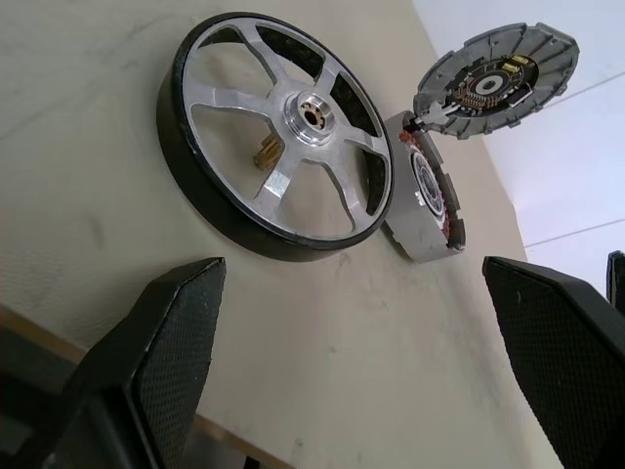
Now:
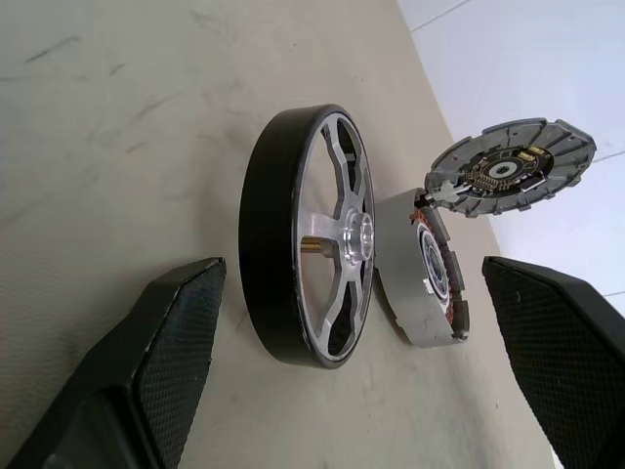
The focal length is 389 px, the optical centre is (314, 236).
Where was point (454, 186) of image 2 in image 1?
[442, 106]
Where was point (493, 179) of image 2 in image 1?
[481, 96]
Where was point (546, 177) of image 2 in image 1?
[533, 88]
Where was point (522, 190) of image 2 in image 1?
[511, 104]
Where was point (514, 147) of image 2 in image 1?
[497, 58]
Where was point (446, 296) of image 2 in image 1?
[441, 213]
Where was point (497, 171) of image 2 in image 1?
[484, 87]
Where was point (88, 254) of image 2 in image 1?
[101, 149]
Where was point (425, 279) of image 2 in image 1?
[417, 193]
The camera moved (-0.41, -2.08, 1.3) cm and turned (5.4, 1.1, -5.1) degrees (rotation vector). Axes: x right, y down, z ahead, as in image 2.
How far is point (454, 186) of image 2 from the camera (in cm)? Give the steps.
In image 1: (442, 106)
Lens distortion: small
Without the rotation = (442, 106) rotated by (-5.4, -1.1, 5.1) degrees = (440, 157)
Disparity in y = 157 - 186 = -29 px
Pixels from centre = 157 - 236 = -79 px
Depth = (focal length * move down - pixels from centre * move ahead) / disparity = (389 * (-2.08) - (-79) * 1.3) / (-29) = (-809.12 - (-102.7)) / (-29) = -706.42 / (-29) = 24.4 cm
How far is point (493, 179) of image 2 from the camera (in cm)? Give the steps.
In image 1: (481, 96)
Lens distortion: small
Without the rotation = (481, 96) rotated by (-5.4, -1.1, 5.1) degrees = (478, 151)
Disparity in y = 151 - 179 = -28 px
Pixels from centre = 151 - 236 = -85 px
Depth = (focal length * move down - pixels from centre * move ahead) / disparity = (389 * (-2.08) - (-85) * 1.3) / (-28) = (-809.12 - (-110.5)) / (-28) = -698.62 / (-28) = 25.0 cm
